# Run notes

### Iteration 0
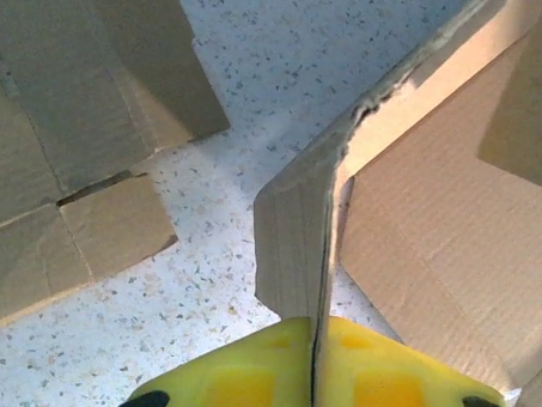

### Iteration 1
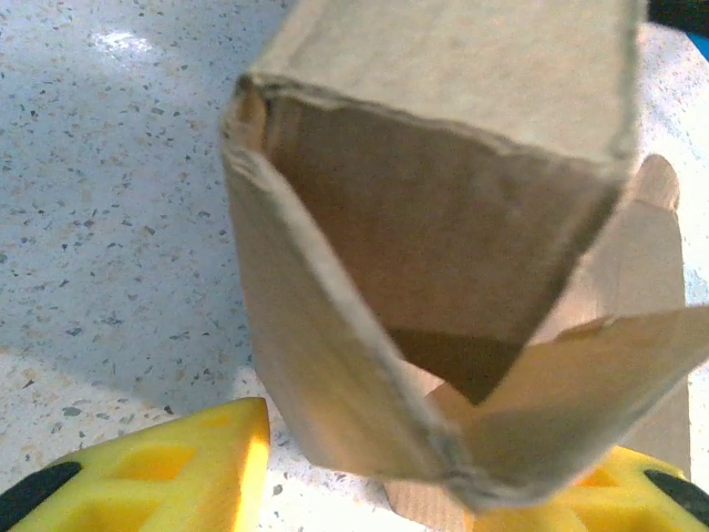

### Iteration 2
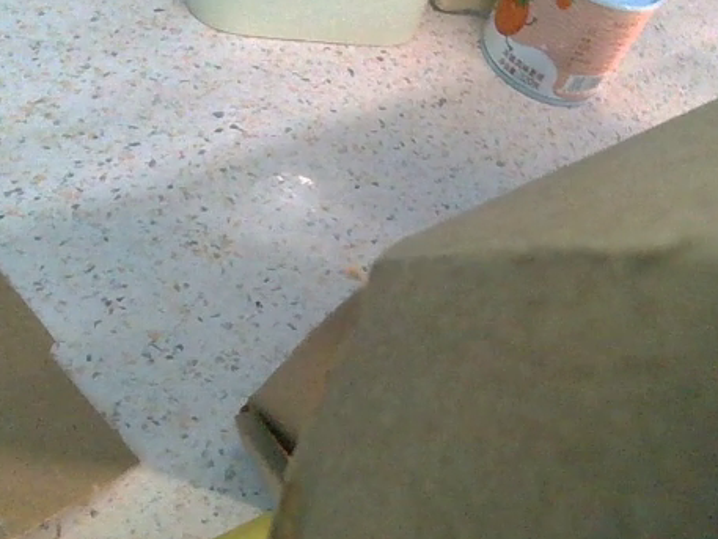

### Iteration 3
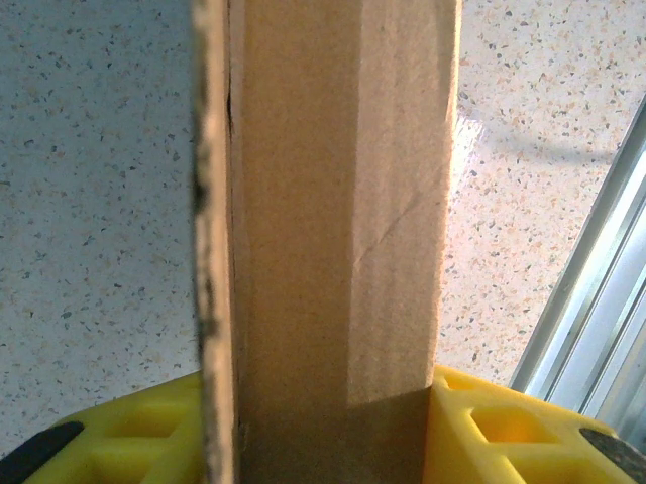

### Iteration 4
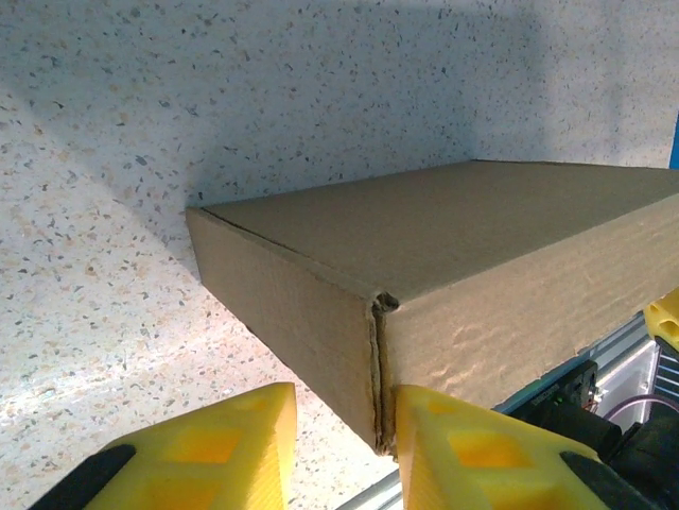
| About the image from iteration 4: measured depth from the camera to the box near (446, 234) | 0.126 metres |
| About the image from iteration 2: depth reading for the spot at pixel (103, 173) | 0.237 metres |
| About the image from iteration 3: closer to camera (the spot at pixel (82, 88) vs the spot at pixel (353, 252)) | the spot at pixel (353, 252) |
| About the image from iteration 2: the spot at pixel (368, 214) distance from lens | 0.255 metres |
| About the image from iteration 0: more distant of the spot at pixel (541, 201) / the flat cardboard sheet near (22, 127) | the spot at pixel (541, 201) |
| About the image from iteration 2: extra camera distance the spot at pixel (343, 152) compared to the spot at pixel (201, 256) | 0.043 metres |
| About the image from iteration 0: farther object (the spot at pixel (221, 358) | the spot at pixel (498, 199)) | the spot at pixel (498, 199) |
